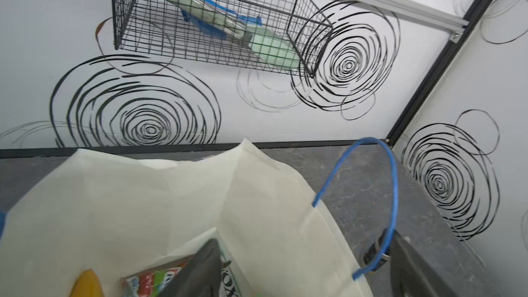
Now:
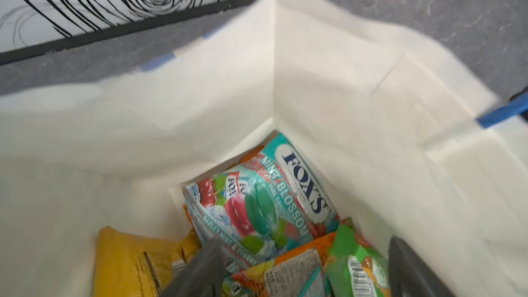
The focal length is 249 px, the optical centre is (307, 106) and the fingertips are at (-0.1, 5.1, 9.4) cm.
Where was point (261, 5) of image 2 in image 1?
[233, 151]
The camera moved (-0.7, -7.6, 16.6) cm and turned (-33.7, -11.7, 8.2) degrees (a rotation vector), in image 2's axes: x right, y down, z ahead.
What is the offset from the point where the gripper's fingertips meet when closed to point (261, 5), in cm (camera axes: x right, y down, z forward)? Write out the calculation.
In image 1: (233, 151)
Lens distortion: small, but non-square pixels can throw off triangulation
Depth by eye ≈ 11.5 cm
Right of the camera ≈ -2.1 cm
Down from the camera ≈ -4.4 cm
Offset = (right, down, depth) - fingertips = (-2.1, -4.4, 11.5) - (-0.1, 5.1, 9.4) = (-2.0, -9.5, 2.1) cm
Would closing now pinch that exact spot? no
